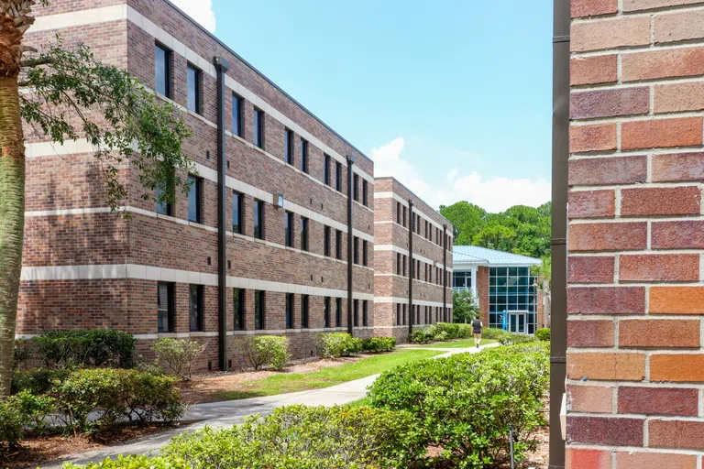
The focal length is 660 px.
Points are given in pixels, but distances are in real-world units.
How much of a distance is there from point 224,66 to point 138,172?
19.7 feet

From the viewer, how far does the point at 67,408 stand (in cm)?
977

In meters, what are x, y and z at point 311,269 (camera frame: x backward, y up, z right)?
(-28.91, -1.54, -1.77)

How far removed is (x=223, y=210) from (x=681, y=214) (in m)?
19.7

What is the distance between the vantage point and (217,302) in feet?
68.0

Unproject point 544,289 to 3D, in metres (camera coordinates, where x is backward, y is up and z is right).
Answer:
(-50.47, -4.21, 14.59)

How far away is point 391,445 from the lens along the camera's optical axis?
21.2ft

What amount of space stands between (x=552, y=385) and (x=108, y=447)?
829 cm

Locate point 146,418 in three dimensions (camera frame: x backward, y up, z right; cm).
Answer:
(-1124, -311, -348)

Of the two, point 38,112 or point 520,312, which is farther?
point 520,312

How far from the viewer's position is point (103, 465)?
3.51m

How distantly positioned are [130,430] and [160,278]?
293 inches

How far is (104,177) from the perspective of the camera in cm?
1681

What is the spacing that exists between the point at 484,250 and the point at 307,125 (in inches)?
2113

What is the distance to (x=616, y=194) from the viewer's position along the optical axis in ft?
6.02

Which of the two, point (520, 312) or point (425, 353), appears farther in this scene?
point (520, 312)

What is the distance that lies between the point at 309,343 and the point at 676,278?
89.0ft

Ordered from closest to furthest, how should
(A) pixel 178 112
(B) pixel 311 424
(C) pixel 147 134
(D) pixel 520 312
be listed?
(B) pixel 311 424 < (C) pixel 147 134 < (A) pixel 178 112 < (D) pixel 520 312

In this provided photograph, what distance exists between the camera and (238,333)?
72.8ft

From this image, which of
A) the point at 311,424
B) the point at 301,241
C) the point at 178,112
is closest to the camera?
the point at 311,424

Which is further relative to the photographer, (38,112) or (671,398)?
(38,112)

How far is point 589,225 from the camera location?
185cm

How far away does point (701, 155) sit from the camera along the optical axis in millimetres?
1795
